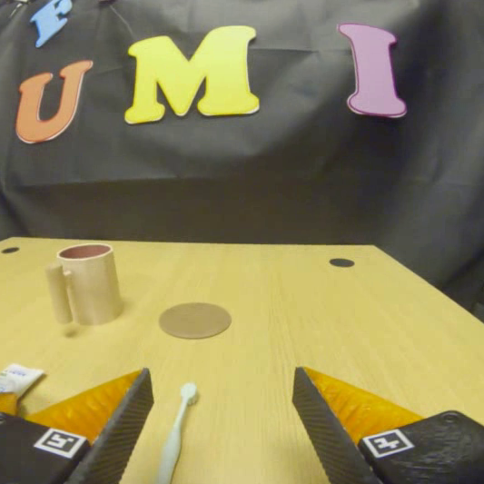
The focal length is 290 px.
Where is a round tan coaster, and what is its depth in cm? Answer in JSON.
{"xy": [198, 319], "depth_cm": 34.6}
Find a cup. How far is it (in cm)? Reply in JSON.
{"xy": [81, 275], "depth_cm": 30.5}
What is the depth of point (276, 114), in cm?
60.5
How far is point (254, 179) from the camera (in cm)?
65.5
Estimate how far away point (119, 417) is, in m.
0.089
